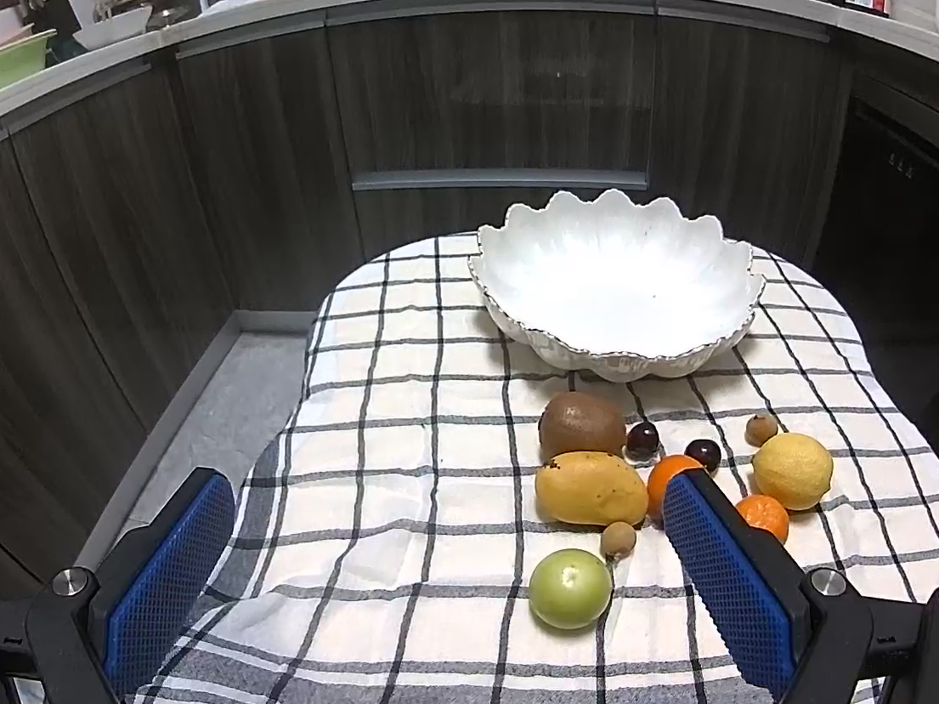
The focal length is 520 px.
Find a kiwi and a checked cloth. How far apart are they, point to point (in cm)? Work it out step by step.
Kiwi: at (574, 422), depth ≈ 34.8 cm
Checked cloth: at (362, 680), depth ≈ 24.8 cm
Difference in the image plane ≈ 19.4 cm
Depth difference = 34.8 - 24.8 = 10.0 cm
Total distance = √(difference in the image plane² + depth difference²) = √(19.4² + 10.0²) = 21.8 cm
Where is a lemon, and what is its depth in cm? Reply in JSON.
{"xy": [792, 468], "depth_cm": 28.9}
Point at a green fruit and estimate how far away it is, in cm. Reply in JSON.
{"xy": [570, 584], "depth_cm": 25.4}
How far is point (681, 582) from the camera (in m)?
0.281
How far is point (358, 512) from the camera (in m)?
0.351
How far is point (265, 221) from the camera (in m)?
1.112
